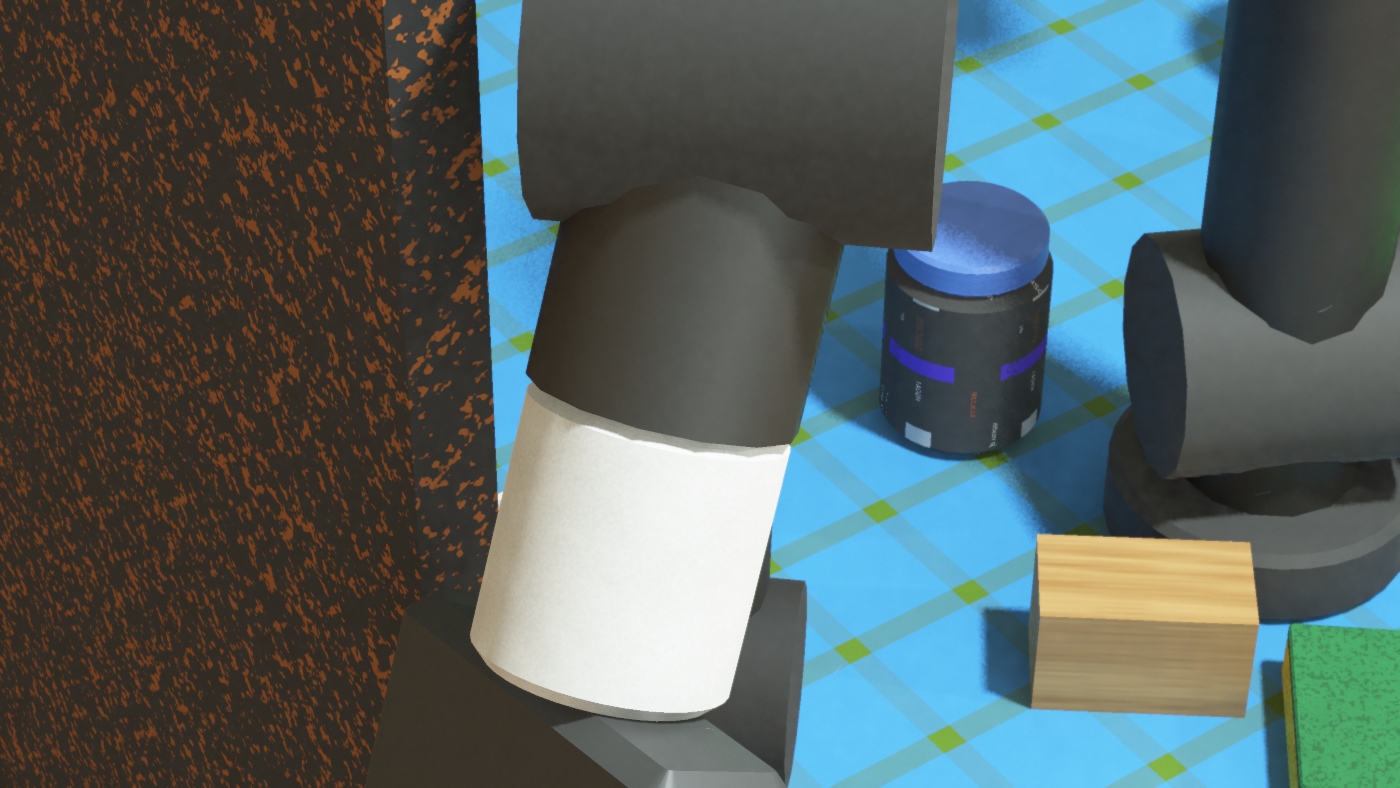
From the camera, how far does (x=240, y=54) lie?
0.681 meters

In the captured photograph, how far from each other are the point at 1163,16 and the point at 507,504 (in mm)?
1088

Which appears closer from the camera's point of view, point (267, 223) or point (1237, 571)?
point (267, 223)

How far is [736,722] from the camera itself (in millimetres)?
1078

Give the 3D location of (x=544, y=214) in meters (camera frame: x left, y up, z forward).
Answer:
(0.029, 0.034, 0.622)

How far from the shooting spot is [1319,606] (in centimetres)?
131.6

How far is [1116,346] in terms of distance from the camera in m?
1.458

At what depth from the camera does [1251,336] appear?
1260 mm

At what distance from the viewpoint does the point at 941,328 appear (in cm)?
135.3

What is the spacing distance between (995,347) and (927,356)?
0.094 feet

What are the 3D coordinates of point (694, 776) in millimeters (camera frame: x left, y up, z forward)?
(1, -70, 605)

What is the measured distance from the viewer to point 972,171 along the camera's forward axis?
156.0 centimetres

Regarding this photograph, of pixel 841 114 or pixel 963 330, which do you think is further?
pixel 963 330

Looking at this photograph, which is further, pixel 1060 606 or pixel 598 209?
pixel 1060 606

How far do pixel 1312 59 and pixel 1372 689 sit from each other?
0.246 metres

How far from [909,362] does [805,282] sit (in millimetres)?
764

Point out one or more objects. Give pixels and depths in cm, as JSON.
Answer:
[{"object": "jar", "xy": [969, 323], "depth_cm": 134.8}]

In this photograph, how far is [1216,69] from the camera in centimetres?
162.8
